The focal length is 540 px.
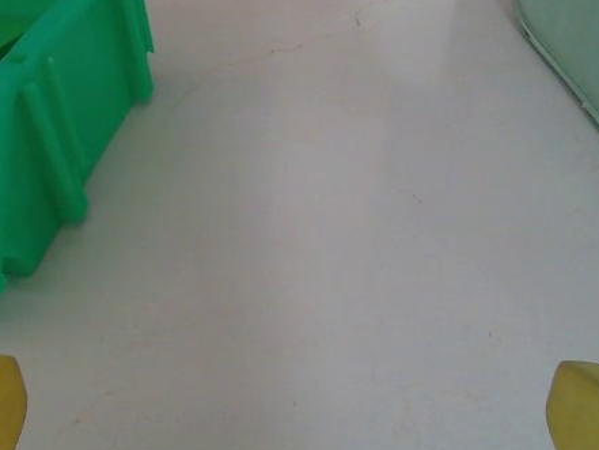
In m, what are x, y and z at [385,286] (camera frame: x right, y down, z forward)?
(0.032, 0.023, 0.204)

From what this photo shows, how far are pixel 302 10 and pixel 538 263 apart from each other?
0.787 feet

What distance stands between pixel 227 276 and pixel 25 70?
101mm

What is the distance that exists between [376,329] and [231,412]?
57mm

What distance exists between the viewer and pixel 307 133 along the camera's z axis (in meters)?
0.27

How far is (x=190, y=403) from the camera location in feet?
0.56

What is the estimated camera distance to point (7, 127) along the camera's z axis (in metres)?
0.16

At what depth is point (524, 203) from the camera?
23.4cm

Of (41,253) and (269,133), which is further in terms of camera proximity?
(269,133)

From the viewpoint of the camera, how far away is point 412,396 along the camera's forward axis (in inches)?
6.87

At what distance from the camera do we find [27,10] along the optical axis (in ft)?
0.93

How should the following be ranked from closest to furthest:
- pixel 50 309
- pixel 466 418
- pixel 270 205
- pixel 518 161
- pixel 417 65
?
pixel 466 418
pixel 50 309
pixel 270 205
pixel 518 161
pixel 417 65

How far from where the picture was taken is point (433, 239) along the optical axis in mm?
220

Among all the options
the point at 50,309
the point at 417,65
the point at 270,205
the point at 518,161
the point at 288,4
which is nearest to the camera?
the point at 50,309

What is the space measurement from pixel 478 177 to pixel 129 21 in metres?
0.18

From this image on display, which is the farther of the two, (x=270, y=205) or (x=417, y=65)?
(x=417, y=65)

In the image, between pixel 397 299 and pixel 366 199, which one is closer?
pixel 397 299

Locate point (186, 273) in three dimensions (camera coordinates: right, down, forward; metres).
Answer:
(-0.044, 0.019, 0.207)

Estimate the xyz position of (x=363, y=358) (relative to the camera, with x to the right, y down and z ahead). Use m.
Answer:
(0.021, 0.045, 0.183)

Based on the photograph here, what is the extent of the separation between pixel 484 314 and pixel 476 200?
0.195 ft

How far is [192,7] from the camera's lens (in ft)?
1.20

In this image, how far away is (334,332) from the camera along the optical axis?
0.19m

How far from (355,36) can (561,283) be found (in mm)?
203
